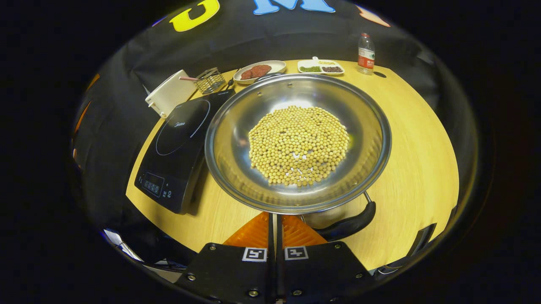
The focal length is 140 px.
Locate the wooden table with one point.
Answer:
[416,147]

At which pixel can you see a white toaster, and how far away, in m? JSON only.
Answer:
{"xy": [170, 93], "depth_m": 0.365}

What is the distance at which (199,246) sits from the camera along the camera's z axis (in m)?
0.172

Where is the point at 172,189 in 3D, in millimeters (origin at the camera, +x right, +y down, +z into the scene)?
(-183, 72, 194)

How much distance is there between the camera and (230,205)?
20.7 centimetres

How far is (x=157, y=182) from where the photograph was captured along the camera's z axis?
8.26 inches

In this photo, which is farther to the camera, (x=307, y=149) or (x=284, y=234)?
(x=307, y=149)

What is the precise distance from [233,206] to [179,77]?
0.472m

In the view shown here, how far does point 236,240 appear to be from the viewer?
8.1cm

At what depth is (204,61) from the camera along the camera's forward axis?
0.486 meters

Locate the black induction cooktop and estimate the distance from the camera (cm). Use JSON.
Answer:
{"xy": [180, 139], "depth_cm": 25.8}

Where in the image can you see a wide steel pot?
(298,144)

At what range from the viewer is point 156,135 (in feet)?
1.010

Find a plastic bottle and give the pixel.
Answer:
[365, 52]

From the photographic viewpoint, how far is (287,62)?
463mm

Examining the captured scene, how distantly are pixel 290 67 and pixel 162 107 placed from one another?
1.734ft

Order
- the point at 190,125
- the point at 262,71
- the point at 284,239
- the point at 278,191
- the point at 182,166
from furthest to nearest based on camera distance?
the point at 262,71, the point at 190,125, the point at 182,166, the point at 278,191, the point at 284,239

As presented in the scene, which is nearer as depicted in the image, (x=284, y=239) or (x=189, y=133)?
(x=284, y=239)

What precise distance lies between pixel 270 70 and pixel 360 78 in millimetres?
337

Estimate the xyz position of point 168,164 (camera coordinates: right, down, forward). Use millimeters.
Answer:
(-217, 22, 227)

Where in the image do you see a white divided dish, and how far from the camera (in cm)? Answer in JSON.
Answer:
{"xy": [321, 66], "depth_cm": 36.8}

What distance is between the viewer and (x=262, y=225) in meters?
0.103

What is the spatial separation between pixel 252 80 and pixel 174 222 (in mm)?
487
